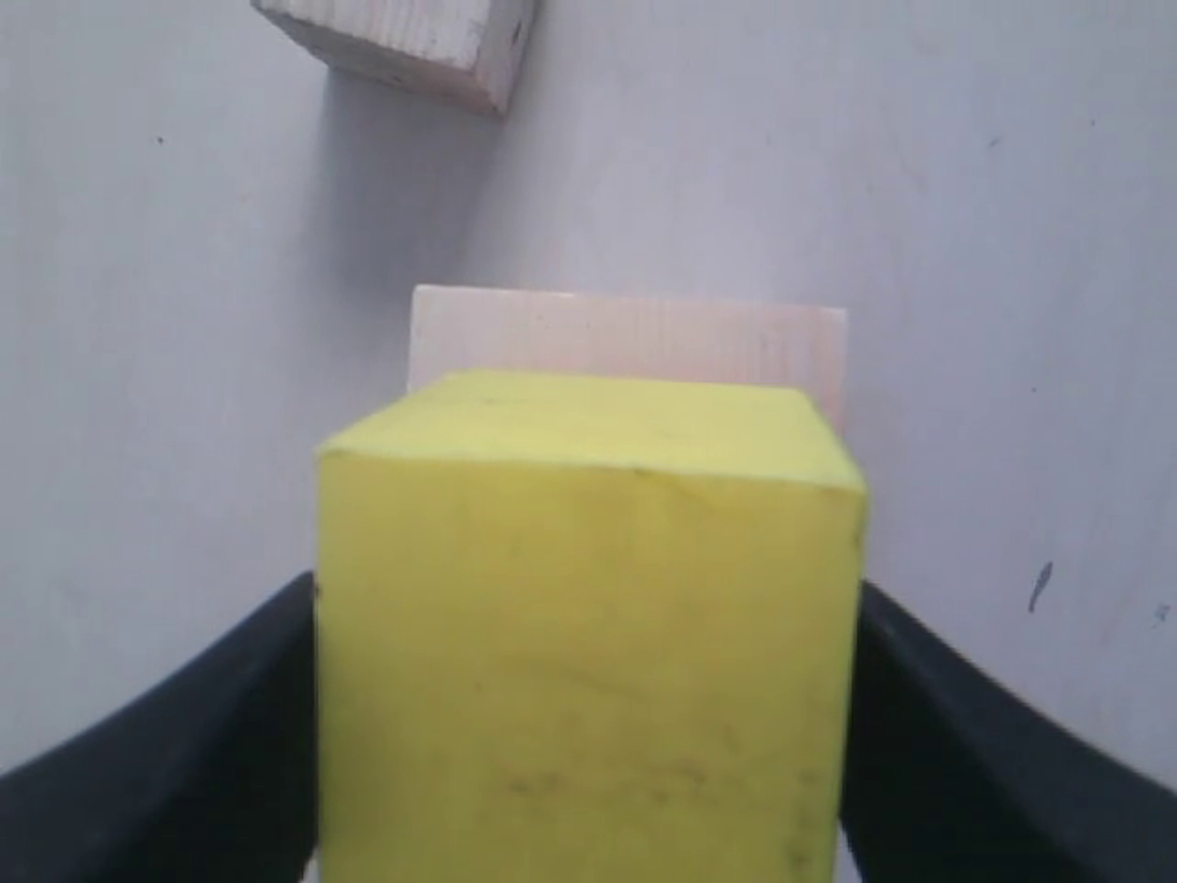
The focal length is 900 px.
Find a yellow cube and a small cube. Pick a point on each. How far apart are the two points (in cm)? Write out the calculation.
Yellow cube: at (591, 578), depth ≈ 8.5 cm
Small cube: at (455, 50), depth ≈ 18.7 cm
Gap across the image ≈ 9.3 cm
Depth gap = 18.7 − 8.5 = 10.2 cm
Straight-line distance = √(gap across the image² + depth gap²) = √(9.3² + 10.2²) = 13.8 cm
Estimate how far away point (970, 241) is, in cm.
23.4
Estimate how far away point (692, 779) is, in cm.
8.7
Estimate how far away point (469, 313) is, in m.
0.162
